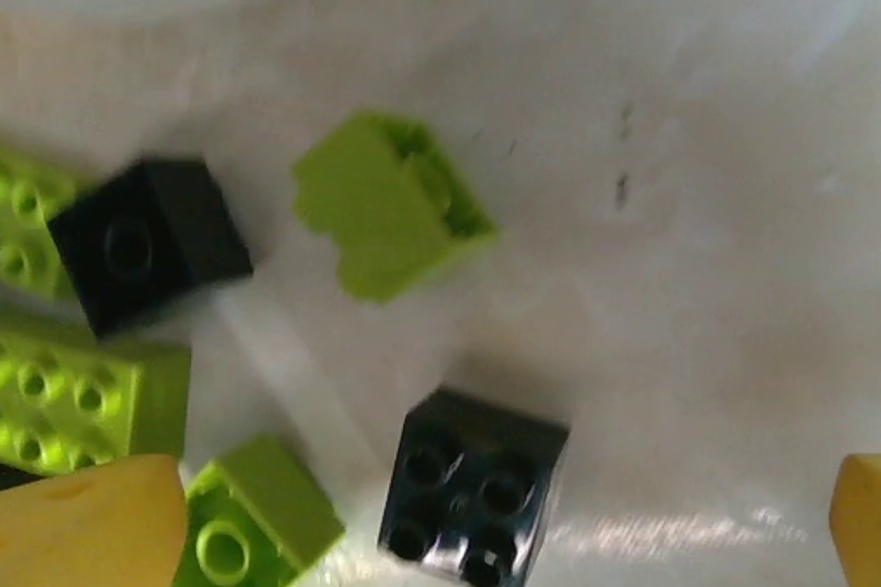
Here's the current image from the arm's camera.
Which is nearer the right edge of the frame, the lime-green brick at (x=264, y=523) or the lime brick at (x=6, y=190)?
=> the lime-green brick
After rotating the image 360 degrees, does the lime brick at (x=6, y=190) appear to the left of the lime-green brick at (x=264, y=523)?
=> yes
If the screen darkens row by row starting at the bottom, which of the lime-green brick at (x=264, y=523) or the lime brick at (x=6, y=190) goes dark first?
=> the lime-green brick
